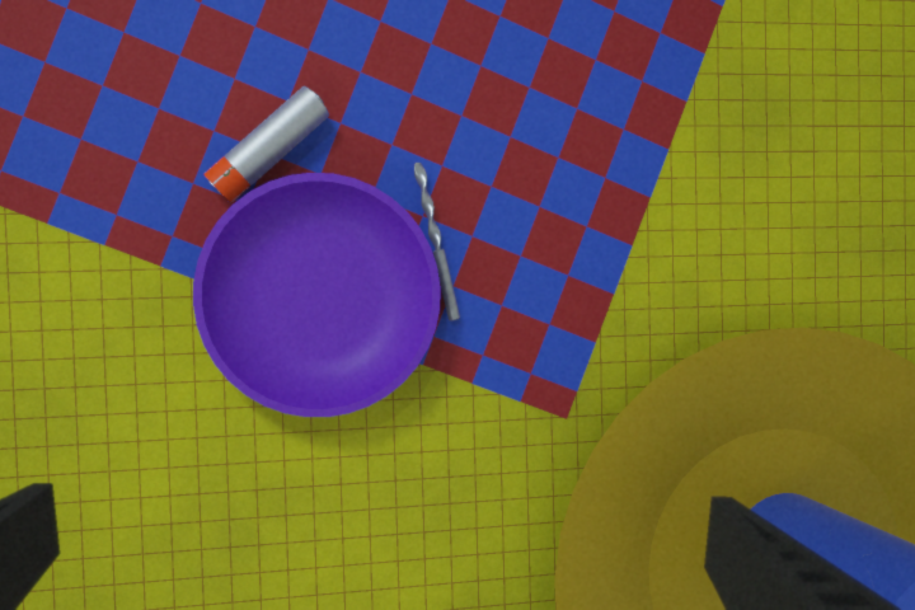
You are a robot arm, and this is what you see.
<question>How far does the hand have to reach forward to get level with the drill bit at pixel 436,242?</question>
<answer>7.2 in.</answer>
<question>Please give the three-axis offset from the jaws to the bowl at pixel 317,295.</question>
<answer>1.5 in to the left; 0.1 in up; 6.8 in forward.</answer>
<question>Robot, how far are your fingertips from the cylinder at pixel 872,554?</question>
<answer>8.4 in.</answer>
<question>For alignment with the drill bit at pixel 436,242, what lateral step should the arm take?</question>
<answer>0.3 in to the right.</answer>
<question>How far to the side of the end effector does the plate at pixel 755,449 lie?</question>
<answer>5.6 in to the right.</answer>
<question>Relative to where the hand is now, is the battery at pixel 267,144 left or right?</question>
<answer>Left.</answer>
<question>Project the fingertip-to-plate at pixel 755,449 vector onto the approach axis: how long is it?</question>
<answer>7.5 in.</answer>
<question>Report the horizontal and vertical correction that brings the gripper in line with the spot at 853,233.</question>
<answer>7.3 in to the right; 0.8 in up.</answer>
